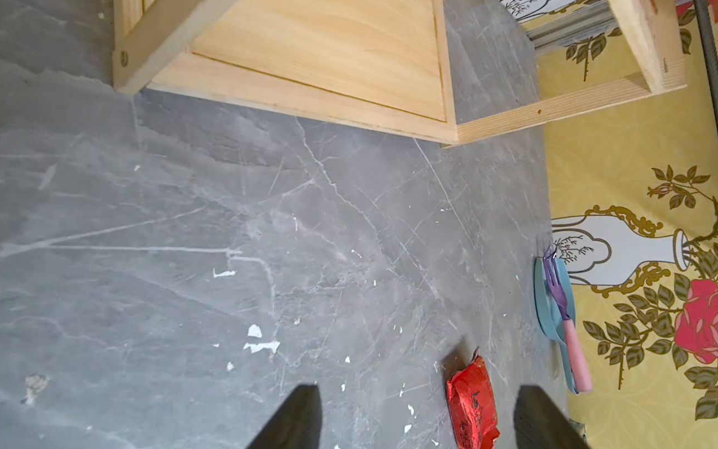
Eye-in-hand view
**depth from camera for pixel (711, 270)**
21.2 inches

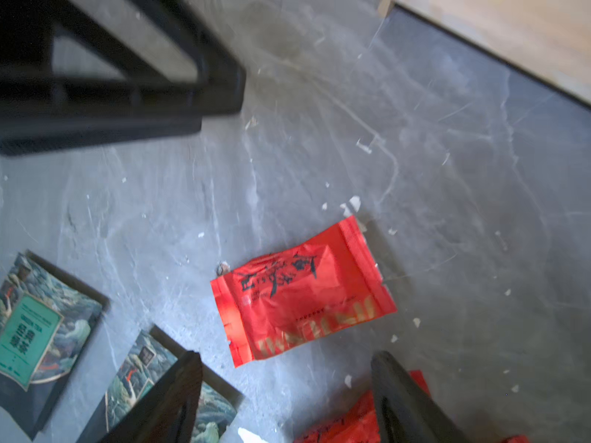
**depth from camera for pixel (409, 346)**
6.5 inches

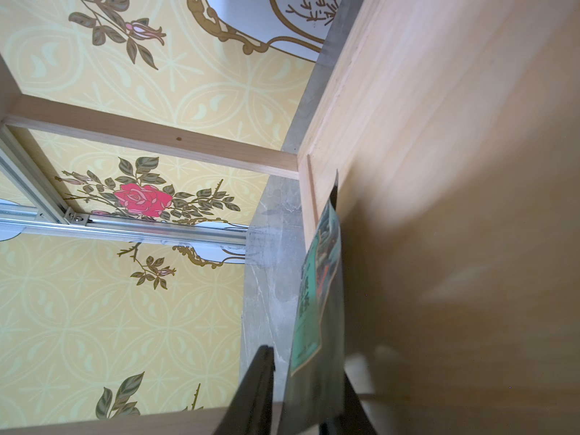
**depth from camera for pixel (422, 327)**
3.1 inches

